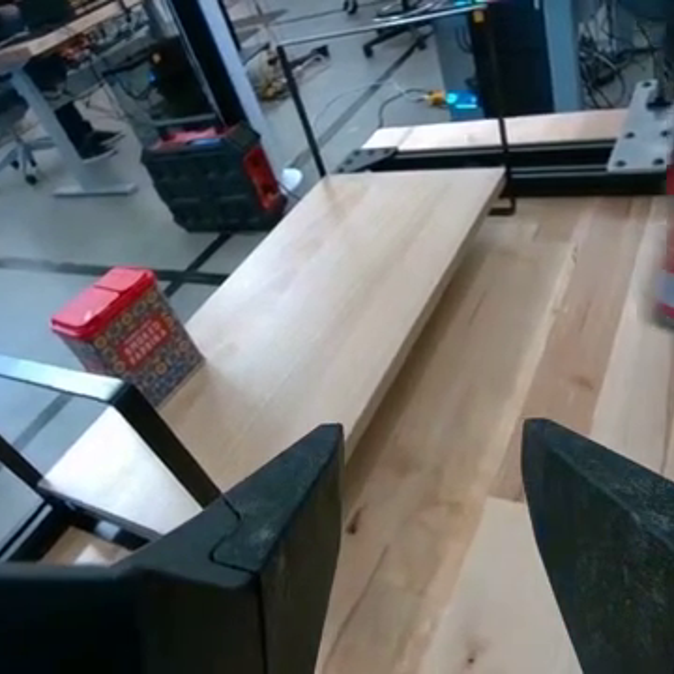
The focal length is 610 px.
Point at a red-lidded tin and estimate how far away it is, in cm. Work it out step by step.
Pixel: (118, 328)
Opposite edges: (89, 287), (176, 388)
Size in pixels = √((176 − 89)² + (388 − 287)²) = 133 px
True size ≈ 8.8 cm
Depth = focal length × true size / size in pixels = 610 × 8.8 / 133 = 40.4 cm
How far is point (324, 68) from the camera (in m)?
3.775
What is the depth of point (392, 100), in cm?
303.3
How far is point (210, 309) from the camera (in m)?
0.498
